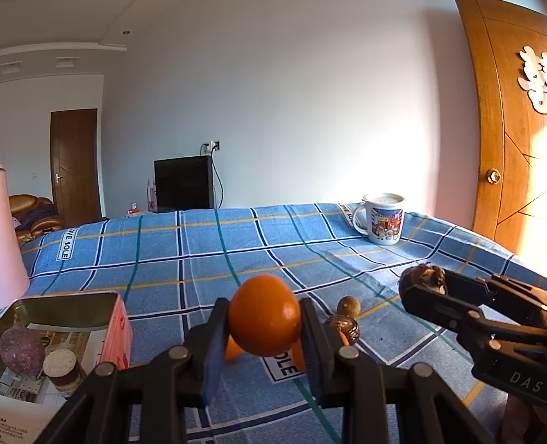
Which is at a greater distance from the camera, the surface at (x=210, y=34) or the surface at (x=309, y=37)?
Answer:
The surface at (x=210, y=34).
Is the surface at (x=230, y=404) at a shallower depth than the surface at (x=106, y=318)?
Answer:
Yes.
What is the true 3D distance from the surface at (x=123, y=317) to the surface at (x=268, y=249)? A rough figure will do. Don't use digits.
Answer:
Thirty centimetres.
How far away does the surface at (x=123, y=317) sit from the point where this was shot? A rough figure will do. Don't use digits.
Answer:
Nineteen centimetres.
I want to know how far the surface at (x=268, y=249) is from the camera. A rough figure will do. Don't use digits.
Answer:
Forty-five centimetres.
